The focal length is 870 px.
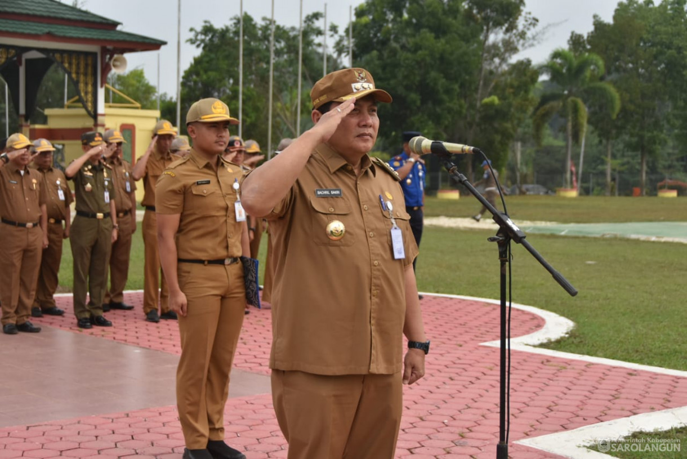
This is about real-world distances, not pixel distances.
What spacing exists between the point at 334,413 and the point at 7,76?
2914 centimetres

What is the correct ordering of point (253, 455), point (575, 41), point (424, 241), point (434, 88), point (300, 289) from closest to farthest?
point (300, 289) < point (253, 455) < point (424, 241) < point (434, 88) < point (575, 41)

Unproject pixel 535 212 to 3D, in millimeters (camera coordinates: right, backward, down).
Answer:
(7940, -35781, -721)

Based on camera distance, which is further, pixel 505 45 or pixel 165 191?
pixel 505 45

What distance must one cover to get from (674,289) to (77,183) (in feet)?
28.7

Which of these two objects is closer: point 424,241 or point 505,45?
point 424,241

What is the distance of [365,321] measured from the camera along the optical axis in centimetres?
342

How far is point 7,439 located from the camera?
560cm

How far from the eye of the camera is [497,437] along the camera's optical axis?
5812 millimetres

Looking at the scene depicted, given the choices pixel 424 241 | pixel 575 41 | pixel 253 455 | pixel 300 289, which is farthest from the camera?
pixel 575 41

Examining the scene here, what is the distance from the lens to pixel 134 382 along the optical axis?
7.25 m

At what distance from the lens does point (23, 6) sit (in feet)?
84.8

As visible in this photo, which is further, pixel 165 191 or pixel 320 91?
pixel 165 191

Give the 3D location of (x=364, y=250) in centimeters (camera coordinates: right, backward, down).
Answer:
(8, -345, 8)

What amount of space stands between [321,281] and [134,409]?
11.7ft

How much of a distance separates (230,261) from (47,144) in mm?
5863

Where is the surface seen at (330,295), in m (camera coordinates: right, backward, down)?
(-0.05, -3.39, 0.26)

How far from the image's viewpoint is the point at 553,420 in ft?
20.5

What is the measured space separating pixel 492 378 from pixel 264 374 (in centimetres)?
199

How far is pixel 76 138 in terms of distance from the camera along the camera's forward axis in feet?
112

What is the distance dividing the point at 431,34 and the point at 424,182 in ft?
129

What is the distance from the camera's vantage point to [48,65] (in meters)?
29.8

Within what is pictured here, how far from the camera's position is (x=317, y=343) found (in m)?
3.37
